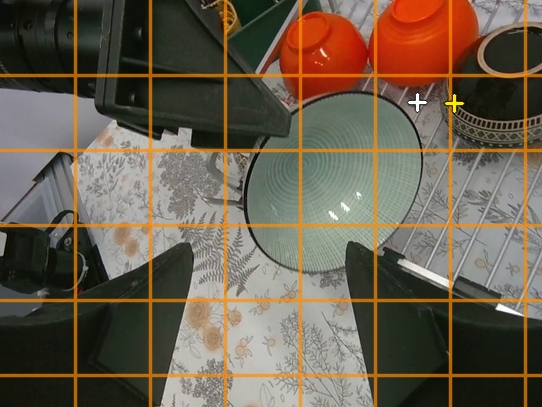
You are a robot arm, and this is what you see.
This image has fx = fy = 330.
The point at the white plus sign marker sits 39.7 cm from the camera.
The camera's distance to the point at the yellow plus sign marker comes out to 29.8 cm.
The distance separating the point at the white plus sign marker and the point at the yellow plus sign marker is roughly 10.4 cm.
